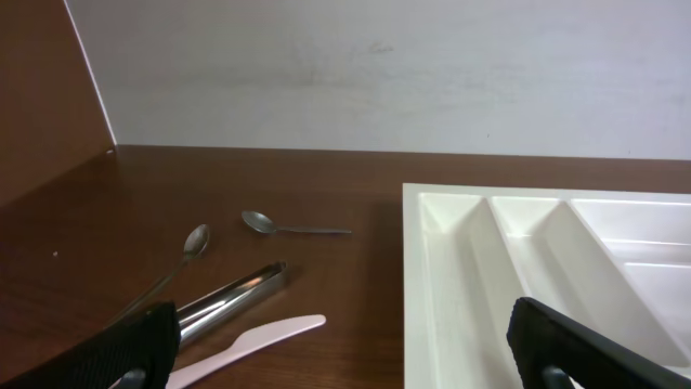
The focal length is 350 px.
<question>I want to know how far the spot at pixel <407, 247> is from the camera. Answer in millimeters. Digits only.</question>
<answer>321</answer>
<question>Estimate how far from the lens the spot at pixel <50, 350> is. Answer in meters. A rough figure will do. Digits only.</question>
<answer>0.29</answer>
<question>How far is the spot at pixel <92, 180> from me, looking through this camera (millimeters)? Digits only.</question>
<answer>566</answer>
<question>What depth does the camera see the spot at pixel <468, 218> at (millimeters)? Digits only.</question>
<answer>396</answer>
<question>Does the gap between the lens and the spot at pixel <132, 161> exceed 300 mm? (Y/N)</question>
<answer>Y</answer>
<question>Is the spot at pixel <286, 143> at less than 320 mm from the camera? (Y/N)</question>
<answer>N</answer>
